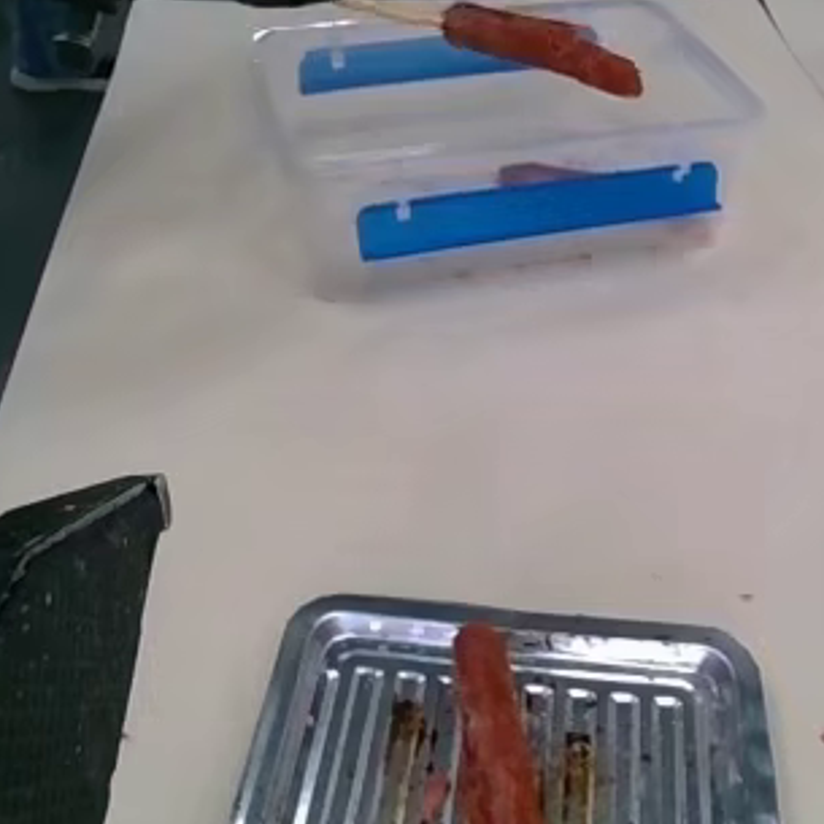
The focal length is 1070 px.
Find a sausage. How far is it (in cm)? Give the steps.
Pixel: (495, 782)
Edges: (459, 808), (538, 791)
Size in pixels = sqrt((538 - 459)**2 + (808 - 791)**2) = 81 px
Real size ~ 2.1 cm
Depth = focal length * real size / size in pixels = 1070 * 2.1 / 81 = 27.7 cm
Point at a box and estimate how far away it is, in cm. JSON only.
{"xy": [441, 160], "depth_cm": 40.4}
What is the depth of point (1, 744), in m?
0.07
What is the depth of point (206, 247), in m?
0.47
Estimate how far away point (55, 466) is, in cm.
37.0
